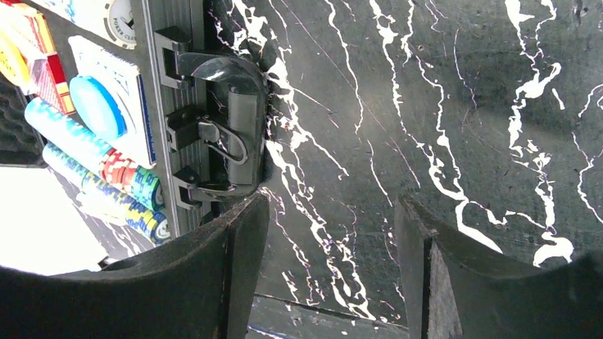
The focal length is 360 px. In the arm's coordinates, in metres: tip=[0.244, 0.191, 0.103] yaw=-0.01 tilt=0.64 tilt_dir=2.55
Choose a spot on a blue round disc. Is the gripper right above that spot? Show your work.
Blue round disc: at (92, 99)
Spot straight below the gripper: (411, 123)
Offset right in the picture ≈ -0.205 m
Offset up in the picture ≈ 0.000 m
Picture right, in the arm's axes = (cos(yaw), sin(yaw)) = (cos(-0.01), sin(-0.01)) = (1.000, -0.010)
Picture up, in the arm's axes = (-sin(yaw), cos(yaw)) = (0.010, 1.000)
Move = offset right × picture right + offset up × picture up = -0.205 × (1.000, -0.010) + 0.000 × (0.010, 1.000) = (-0.205, 0.002) m
New position = tip + move = (0.244, 0.191) + (-0.205, 0.002) = (0.039, 0.193) m
Length of the move = √((-0.205)² + 0.002²) = 0.205 m
Lined up (within 0.02 m)? 0.205 ≥ 0.02, so no
